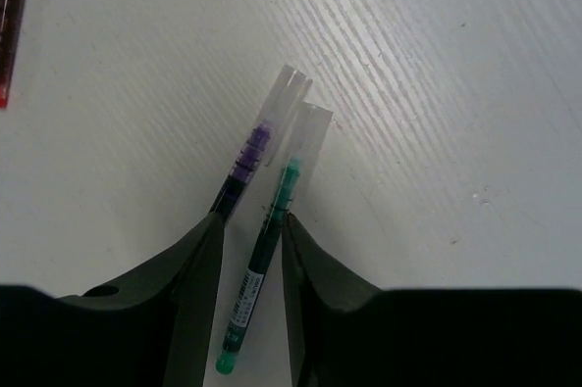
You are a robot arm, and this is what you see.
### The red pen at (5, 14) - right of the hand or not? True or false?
False

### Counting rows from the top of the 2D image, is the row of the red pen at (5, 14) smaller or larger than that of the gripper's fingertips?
Smaller

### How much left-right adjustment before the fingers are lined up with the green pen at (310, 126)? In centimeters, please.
Right: 2.6cm

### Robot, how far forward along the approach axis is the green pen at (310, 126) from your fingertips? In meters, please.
0.050m

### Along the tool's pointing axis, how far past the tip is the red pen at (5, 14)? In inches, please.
3.7in

